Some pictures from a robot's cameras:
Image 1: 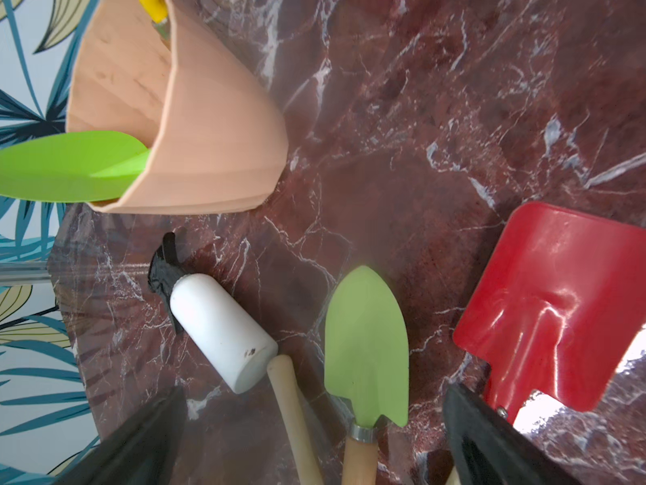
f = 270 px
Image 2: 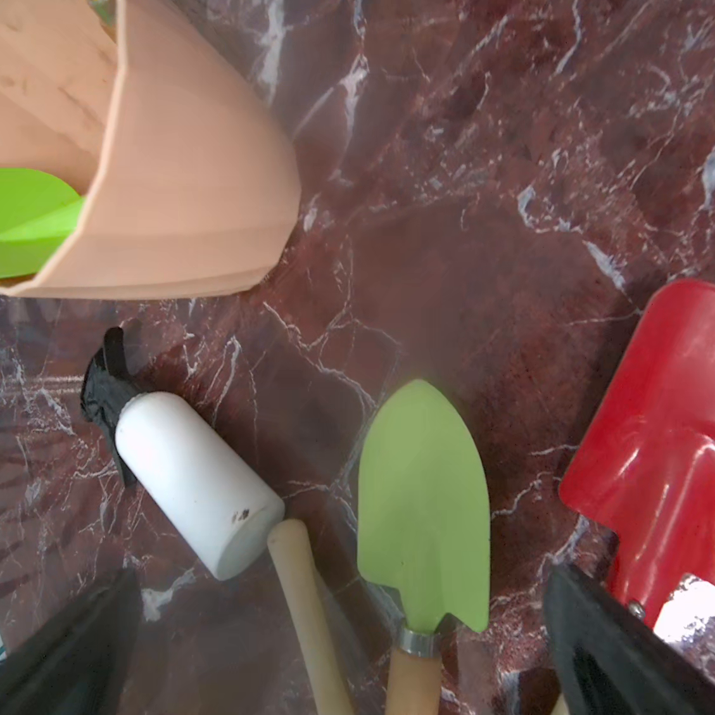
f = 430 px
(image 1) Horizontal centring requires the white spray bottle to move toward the right.
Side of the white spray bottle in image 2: left.
